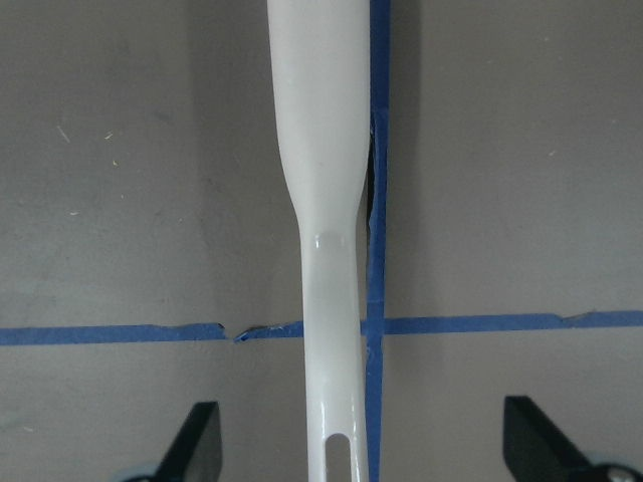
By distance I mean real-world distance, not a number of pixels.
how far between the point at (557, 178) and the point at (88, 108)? 24.1 cm
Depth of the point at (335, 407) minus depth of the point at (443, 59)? -4.7 cm
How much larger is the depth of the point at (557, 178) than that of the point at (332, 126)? 6.7 cm
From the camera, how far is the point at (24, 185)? 23.3 cm
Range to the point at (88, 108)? 22.6 cm
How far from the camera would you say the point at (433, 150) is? 24.0 cm
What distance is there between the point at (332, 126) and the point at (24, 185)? 16.3 cm
